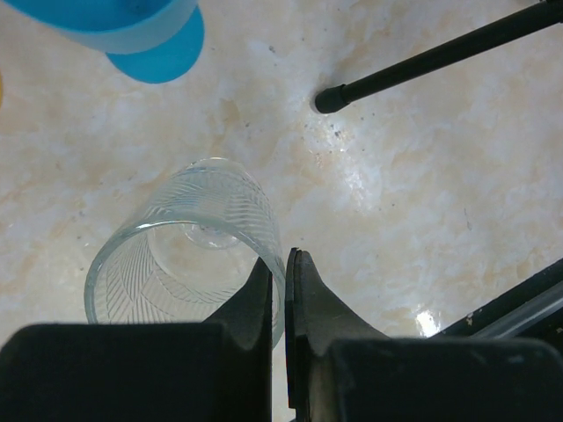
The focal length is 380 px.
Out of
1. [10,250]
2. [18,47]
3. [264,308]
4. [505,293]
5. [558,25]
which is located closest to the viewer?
[264,308]

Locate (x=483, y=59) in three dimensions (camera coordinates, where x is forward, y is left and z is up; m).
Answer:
(0.320, -0.173, 0.130)

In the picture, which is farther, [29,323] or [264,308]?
[29,323]

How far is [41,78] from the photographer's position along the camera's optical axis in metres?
0.269

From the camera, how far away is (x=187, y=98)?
28.8cm

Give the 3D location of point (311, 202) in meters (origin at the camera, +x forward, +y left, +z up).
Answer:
(0.321, -0.026, 0.007)

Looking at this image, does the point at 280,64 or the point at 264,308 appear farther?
the point at 280,64

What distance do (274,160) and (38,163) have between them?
0.177m

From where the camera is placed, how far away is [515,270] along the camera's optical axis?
37.0 cm

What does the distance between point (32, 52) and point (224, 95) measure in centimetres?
13.5

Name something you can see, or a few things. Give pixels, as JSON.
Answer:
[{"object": "clear ribbed wine glass", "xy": [185, 242]}, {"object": "blue glass", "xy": [114, 26]}]

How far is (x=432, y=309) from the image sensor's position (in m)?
0.364

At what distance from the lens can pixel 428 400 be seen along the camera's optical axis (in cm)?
3.0

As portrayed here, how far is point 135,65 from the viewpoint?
275 mm

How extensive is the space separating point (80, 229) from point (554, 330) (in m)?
0.451

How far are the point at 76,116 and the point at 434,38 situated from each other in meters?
0.287

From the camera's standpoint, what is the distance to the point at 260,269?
12.3 centimetres

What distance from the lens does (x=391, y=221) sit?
13.27 inches
